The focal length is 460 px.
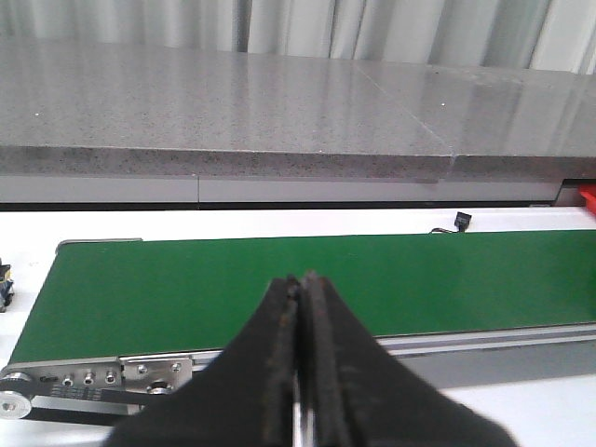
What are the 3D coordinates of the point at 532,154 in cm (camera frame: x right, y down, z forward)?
(36.1, -7.5, 71.2)

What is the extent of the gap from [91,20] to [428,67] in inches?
33.89

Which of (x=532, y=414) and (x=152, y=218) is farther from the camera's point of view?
(x=152, y=218)

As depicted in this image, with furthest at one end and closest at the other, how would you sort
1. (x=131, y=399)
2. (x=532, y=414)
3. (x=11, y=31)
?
1. (x=11, y=31)
2. (x=532, y=414)
3. (x=131, y=399)

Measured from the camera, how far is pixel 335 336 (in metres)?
0.085

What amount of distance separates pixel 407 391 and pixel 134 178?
2.003ft

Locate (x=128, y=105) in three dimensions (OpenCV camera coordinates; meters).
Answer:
(-0.274, -0.156, 0.737)

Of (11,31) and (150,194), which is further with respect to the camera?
(11,31)

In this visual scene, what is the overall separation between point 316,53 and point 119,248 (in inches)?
36.17

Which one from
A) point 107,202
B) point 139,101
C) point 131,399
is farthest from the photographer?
point 139,101

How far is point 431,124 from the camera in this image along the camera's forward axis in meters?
0.802

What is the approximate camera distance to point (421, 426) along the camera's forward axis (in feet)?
0.187

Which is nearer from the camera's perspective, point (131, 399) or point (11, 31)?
point (131, 399)

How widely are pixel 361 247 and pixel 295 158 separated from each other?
0.200m

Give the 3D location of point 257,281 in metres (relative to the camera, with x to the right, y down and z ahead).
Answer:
(-0.039, 0.074, 0.429)

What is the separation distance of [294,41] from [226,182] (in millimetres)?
680

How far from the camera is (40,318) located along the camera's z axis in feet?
1.195

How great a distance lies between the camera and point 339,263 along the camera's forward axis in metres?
0.464

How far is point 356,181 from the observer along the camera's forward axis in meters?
0.689

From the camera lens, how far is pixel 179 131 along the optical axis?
26.13 inches

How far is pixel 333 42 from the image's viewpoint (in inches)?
48.42

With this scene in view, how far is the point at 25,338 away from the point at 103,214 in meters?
0.298

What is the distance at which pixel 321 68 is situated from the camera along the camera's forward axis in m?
1.106
